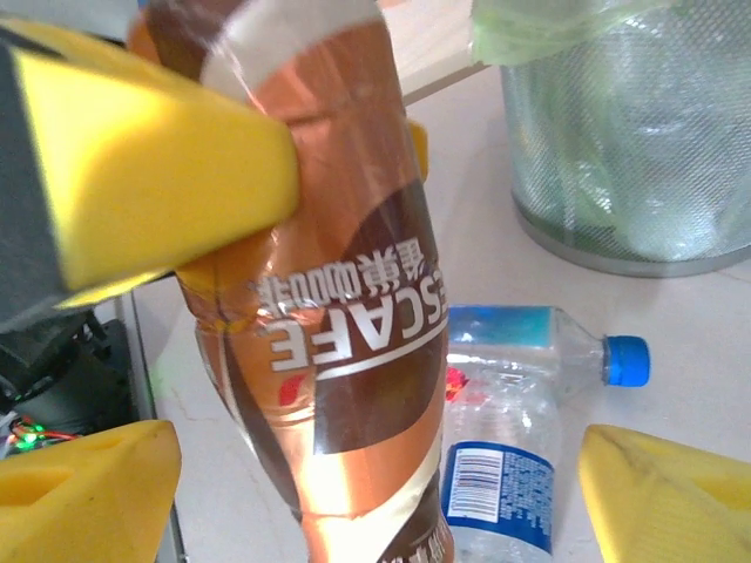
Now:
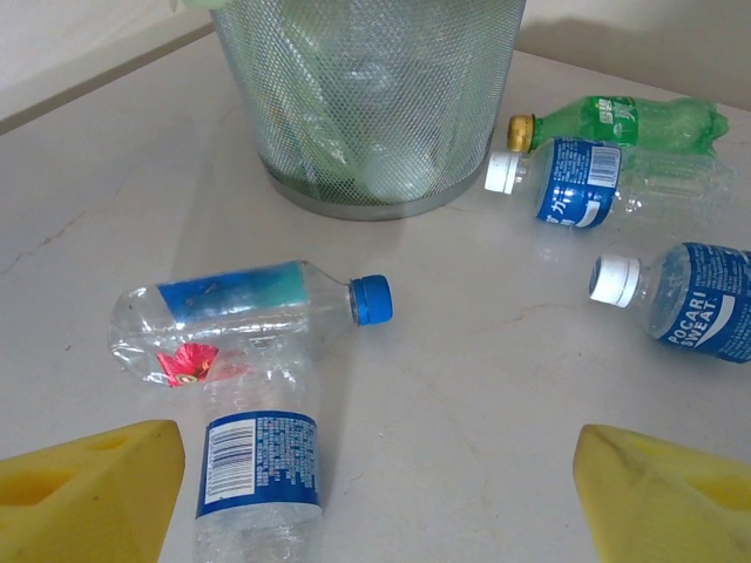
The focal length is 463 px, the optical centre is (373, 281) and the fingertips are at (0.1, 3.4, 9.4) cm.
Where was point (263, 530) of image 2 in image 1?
[502, 559]
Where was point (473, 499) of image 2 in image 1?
out of view
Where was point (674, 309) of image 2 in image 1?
out of view
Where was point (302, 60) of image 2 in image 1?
[589, 112]
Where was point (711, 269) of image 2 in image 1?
out of view
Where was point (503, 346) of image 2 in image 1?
out of view
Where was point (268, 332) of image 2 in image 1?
[517, 371]
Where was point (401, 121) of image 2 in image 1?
[689, 177]
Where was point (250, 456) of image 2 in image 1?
[495, 486]
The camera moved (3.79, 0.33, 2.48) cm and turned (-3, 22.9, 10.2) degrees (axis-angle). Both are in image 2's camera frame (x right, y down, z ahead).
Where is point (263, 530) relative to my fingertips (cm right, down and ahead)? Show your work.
Match in image 1: (502, 559)
Lens distortion: small
Corrected for the turn = (502, 559) rotated by (3, -22.9, -10.2) degrees = (355, 506)
Disparity in x = 355 - 263 = 92 px
Pixels from centre = 355 - 373 = -18 px
Depth = (focal length * move right - pixels from centre * move ahead) / disparity = (463 * 3.79 - (-18) * 2.48) / 92 = (1754.77 - (-44.64)) / 92 = 1799.41 / 92 = 19.6 cm
Right of the camera = (x - centre x) * depth / focal length = (263 - 373) * 19.6 / 463 = -4.7 cm
Down from the camera = (y - centre y) * depth / focal length = (530 - 281) * 19.6 / 463 = 10.5 cm
Offset = (right, down, depth) - fingertips = (-4.7, 10.5, 19.6) - (0.1, 3.4, 9.4) = (-4.8, 7.1, 10.2) cm
Between the fingers? no
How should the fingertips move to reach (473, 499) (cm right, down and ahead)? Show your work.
Match in image 1: out of view, so can't triangulate
Depth by eye: about 24.1 cm
Right of the camera = (x - centre x) * depth / focal length = (473 - 373) * 24.1 / 463 = 5.2 cm
Down from the camera = (y - centre y) * depth / focal length = (499 - 281) * 24.1 / 463 = 11.3 cm
Offset = (right, down, depth) - fingertips = (5.2, 11.3, 24.1) - (0.1, 3.4, 9.4) = (5.1, 7.9, 14.7) cm
Between the fingers? no
